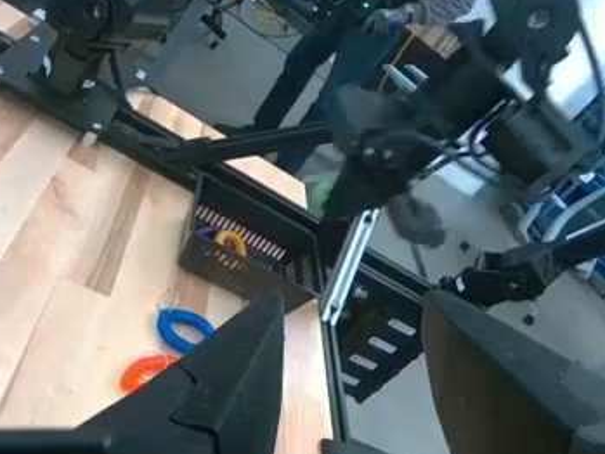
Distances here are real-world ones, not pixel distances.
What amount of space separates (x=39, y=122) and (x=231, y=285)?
0.27 metres

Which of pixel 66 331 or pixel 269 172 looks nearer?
pixel 66 331

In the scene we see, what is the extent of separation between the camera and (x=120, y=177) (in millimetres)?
605

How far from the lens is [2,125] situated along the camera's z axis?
1.788ft

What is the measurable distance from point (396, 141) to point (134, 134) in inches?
13.00

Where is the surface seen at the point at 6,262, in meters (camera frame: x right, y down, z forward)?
(-0.228, 0.027, 0.433)

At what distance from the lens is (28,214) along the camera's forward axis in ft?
1.59

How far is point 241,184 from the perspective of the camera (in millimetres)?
724

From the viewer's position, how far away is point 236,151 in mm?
645

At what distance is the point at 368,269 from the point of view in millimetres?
764

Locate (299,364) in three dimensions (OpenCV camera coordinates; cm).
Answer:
(-0.4, 13.7, 56.3)

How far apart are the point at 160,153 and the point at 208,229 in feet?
0.35

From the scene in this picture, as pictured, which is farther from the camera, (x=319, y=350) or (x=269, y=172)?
(x=269, y=172)

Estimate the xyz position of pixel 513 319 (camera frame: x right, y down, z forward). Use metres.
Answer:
(1.269, 0.555, 3.361)

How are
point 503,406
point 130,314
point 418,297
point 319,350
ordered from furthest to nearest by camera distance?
point 418,297, point 319,350, point 130,314, point 503,406

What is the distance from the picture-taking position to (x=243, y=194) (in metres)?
0.69

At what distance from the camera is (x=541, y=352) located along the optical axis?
77mm

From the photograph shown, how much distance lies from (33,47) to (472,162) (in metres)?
0.49

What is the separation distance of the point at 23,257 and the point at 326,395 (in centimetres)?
30.3

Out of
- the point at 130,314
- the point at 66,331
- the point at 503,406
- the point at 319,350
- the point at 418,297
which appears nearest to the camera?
the point at 503,406

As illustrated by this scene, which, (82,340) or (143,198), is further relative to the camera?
(143,198)

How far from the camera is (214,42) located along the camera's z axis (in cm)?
365.2
